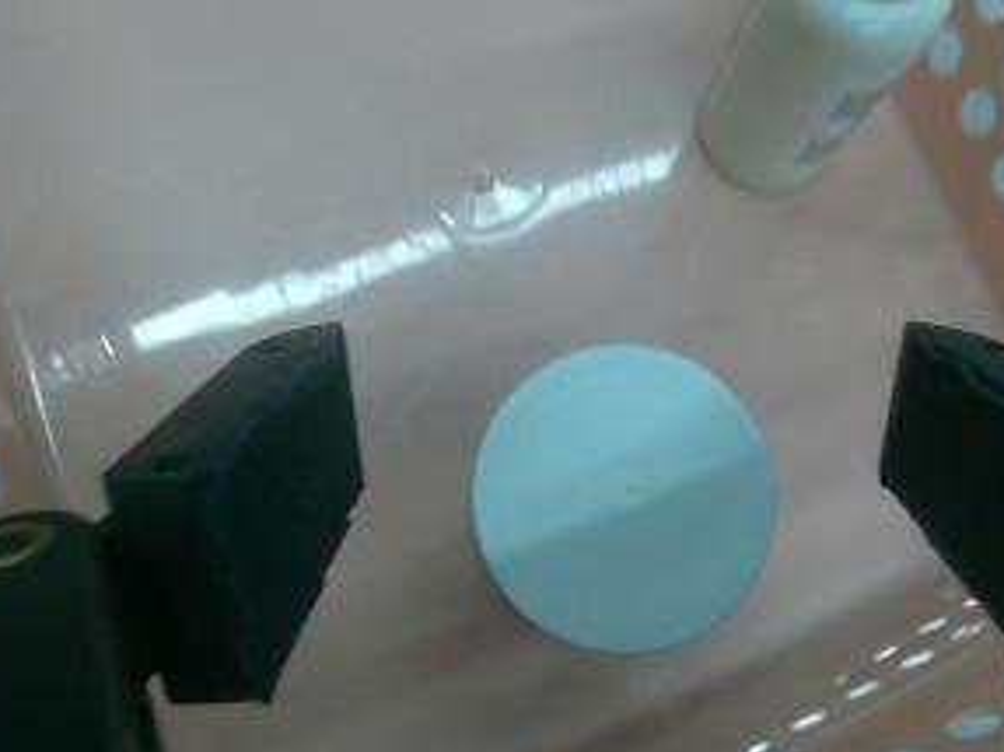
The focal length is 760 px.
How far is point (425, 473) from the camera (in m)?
0.15
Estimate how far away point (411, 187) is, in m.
0.16
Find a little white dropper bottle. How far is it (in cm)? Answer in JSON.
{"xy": [816, 89], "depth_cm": 13.4}
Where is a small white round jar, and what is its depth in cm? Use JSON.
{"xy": [624, 494], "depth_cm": 9.9}
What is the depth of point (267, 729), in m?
0.14
